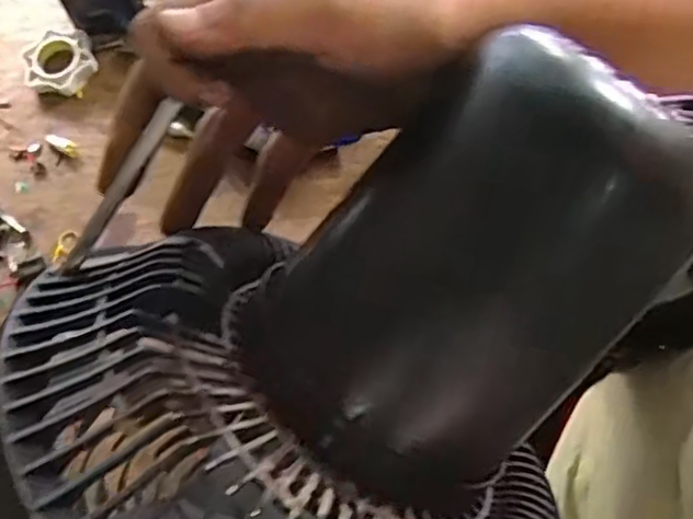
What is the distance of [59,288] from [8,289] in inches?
9.66

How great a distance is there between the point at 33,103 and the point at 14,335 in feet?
1.119

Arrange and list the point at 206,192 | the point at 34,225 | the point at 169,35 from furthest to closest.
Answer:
the point at 34,225 > the point at 206,192 > the point at 169,35

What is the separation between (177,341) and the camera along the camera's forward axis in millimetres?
232

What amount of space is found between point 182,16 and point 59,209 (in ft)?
1.027

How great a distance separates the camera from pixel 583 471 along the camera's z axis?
410 mm

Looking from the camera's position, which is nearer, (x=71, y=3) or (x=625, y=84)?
(x=625, y=84)

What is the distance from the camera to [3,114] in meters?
0.512

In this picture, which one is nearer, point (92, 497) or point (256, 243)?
point (92, 497)

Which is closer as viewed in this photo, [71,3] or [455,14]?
[455,14]

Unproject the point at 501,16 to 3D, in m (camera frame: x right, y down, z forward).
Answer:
(0.054, -0.085, 0.241)

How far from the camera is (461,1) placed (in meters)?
0.233

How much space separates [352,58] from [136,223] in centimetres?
30.3

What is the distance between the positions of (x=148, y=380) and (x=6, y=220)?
33.1 centimetres

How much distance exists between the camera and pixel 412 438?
25.0 cm

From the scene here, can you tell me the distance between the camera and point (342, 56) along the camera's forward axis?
227 millimetres

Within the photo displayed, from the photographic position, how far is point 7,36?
21.41 inches

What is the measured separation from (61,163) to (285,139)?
278 millimetres

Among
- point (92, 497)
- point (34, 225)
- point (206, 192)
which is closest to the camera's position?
point (92, 497)

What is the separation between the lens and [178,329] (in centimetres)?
23.7

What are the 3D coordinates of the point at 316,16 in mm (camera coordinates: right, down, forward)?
(-10, -77, 217)

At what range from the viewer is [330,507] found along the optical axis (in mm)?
210

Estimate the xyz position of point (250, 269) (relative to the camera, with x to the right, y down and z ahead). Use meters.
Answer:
(-0.041, 0.004, 0.298)
